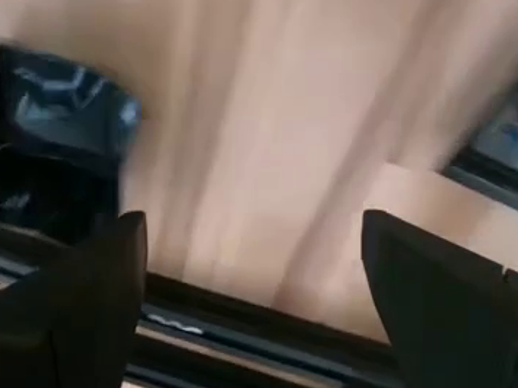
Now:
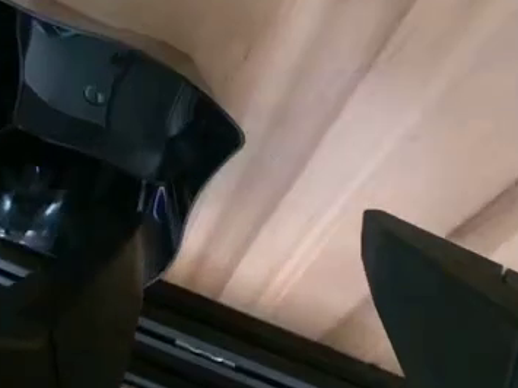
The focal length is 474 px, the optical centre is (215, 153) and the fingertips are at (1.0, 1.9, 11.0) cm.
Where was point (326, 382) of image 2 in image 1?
[297, 344]
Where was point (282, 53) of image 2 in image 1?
[176, 67]
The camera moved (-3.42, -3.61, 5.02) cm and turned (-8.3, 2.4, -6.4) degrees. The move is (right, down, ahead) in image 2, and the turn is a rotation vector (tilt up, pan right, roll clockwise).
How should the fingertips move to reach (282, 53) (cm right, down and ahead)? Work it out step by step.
Same point in image 1: (176, 67)
Lens distortion: small
Without the rotation = (176, 67) rotated by (8.3, -2.4, 6.4) degrees = (168, -12)
Disparity in x = 168 - 282 = -114 px
Pixels from centre = 168 - 215 = -47 px
Depth = (focal length · move right - pixels from centre · move ahead) / disparity = (474 · (-3.42) - (-47) · 5.02) / (-114) = (-1621.08 - (-235.94)) / (-114) = -1385.14 / (-114) = 12.2 cm
Right of the camera = (x - centre x) · depth / focal length = (282 - 215) · 12.2 / 474 = 1.7 cm
Down from the camera = (y - centre y) · depth / focal length = (53 - 153) · 12.2 / 474 = -2.6 cm
Offset = (right, down, depth) - fingertips = (1.7, -2.6, 12.2) - (1.0, 1.9, 11.0) = (0.7, -4.5, 1.2) cm
Between the fingers? no
